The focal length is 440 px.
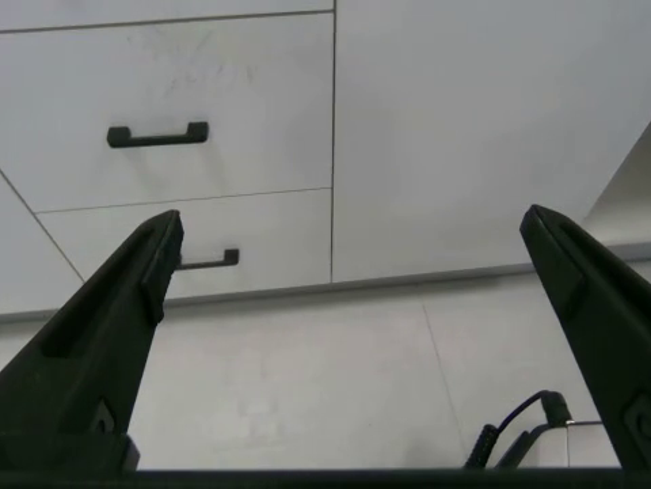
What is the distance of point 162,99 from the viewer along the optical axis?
0.450m

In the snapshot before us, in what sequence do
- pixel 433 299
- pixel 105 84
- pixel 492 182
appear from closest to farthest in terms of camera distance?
1. pixel 105 84
2. pixel 492 182
3. pixel 433 299

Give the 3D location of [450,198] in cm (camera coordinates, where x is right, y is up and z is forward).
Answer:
(16.8, 6.1, 60.1)

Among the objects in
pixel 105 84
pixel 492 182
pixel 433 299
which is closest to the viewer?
pixel 105 84

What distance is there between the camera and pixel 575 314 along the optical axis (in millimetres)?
105

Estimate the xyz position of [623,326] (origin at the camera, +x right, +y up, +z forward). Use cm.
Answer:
(5.9, -1.6, 8.7)

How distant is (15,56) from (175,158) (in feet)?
0.556

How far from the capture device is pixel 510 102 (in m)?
0.492

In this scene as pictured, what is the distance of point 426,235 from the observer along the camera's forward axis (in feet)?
2.156

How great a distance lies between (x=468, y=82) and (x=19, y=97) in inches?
17.91

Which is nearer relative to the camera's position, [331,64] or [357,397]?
[331,64]

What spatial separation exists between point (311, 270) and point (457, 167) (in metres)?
0.268

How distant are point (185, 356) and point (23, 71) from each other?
0.497 m

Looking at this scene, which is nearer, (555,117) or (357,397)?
(555,117)

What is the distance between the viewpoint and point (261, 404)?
709mm

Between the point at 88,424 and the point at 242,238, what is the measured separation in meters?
0.547

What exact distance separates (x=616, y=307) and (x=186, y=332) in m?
0.778

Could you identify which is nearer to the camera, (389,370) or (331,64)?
(331,64)

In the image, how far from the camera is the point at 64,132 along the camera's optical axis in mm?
470

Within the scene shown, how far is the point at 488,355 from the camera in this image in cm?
75.8

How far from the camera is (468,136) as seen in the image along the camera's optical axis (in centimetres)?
52.2

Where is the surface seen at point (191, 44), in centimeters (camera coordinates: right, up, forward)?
(-12.4, 18.5, 41.0)

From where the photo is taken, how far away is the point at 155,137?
462mm
